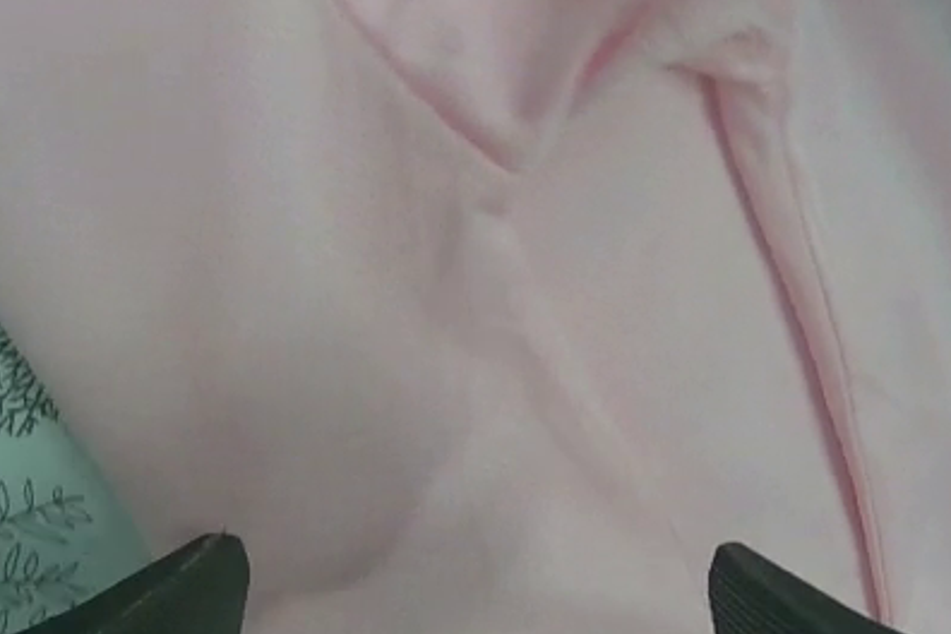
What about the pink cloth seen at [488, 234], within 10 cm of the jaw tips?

Yes.

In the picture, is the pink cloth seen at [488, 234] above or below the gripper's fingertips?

Above.

